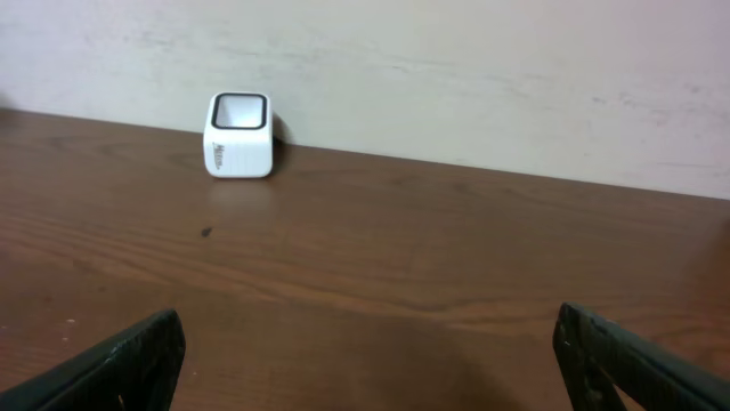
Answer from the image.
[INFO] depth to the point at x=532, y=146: 22in
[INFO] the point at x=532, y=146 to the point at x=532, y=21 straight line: 7in
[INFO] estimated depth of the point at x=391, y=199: 19in
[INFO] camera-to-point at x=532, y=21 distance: 19in
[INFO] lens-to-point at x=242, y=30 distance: 21in
